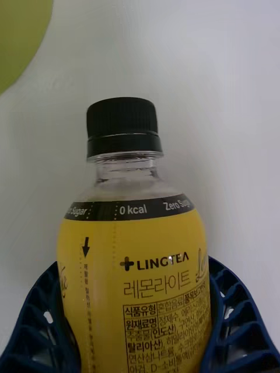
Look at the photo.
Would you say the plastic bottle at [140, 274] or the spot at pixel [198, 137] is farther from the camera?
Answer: The spot at pixel [198, 137]
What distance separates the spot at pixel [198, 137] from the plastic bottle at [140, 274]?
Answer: 8.5 centimetres
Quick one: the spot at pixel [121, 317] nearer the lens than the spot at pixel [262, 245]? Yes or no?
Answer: Yes
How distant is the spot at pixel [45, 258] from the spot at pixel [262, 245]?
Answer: 12.7 centimetres
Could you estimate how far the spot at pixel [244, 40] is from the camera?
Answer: 13.1 centimetres
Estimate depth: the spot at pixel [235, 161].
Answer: 13.3 centimetres
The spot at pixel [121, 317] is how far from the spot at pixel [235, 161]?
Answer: 10.2 centimetres
